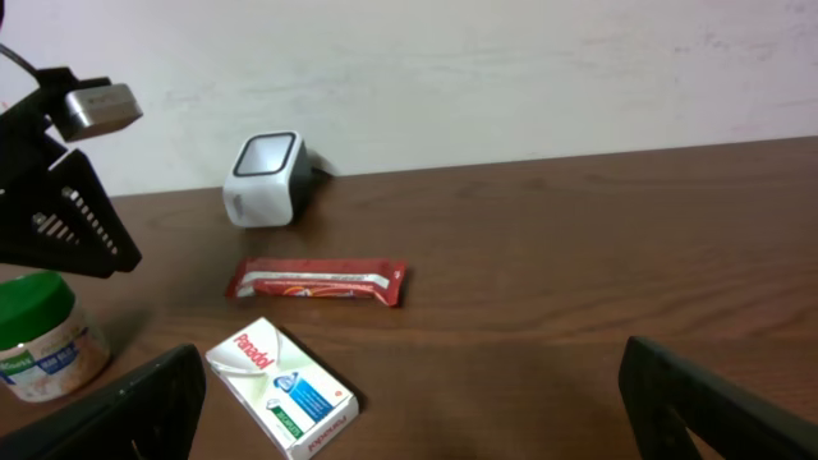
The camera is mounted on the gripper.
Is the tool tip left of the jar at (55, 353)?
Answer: No
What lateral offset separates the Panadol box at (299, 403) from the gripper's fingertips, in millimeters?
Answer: Left by 67 millimeters
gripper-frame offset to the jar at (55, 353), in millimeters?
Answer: Left by 260 millimeters, down by 140 millimeters and forward by 165 millimeters
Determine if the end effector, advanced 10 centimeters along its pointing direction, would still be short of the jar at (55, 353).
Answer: Yes
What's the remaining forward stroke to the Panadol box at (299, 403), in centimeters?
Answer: 11.9 centimeters
